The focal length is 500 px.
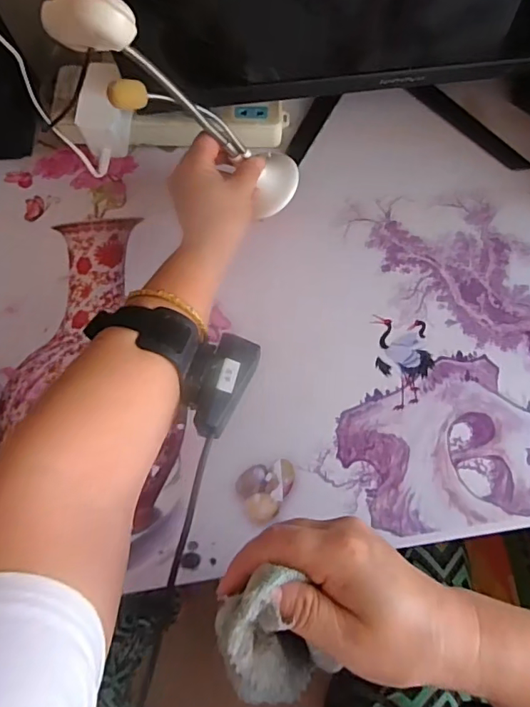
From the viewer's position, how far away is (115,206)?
497 mm

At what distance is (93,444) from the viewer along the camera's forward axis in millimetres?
285

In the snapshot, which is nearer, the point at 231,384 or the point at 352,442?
the point at 231,384

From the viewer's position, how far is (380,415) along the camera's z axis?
1.447 ft

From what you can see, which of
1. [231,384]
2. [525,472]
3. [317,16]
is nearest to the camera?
[231,384]

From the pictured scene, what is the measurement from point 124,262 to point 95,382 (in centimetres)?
21.3

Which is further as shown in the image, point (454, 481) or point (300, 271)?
point (300, 271)

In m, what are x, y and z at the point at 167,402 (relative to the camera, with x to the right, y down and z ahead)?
(-0.062, 0.028, 0.338)

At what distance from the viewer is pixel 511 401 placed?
0.436 metres

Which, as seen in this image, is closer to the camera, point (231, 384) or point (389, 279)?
point (231, 384)

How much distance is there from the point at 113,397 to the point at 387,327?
0.852 ft

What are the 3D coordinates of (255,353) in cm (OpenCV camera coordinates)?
(-0.6, -0.3, 37.1)

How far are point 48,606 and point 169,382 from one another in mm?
137

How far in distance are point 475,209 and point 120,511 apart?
418 millimetres

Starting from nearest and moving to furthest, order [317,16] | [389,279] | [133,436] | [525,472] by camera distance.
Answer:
1. [133,436]
2. [525,472]
3. [389,279]
4. [317,16]

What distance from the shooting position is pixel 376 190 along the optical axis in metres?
0.492

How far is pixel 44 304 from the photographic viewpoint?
0.477 meters

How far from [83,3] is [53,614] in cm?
32.2

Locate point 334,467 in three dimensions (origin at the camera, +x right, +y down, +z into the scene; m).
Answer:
(0.060, 0.092, 0.434)

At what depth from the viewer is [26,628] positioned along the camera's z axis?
0.728 feet

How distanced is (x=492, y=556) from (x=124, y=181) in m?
0.845

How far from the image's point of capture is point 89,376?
0.999ft

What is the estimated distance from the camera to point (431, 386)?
0.443m
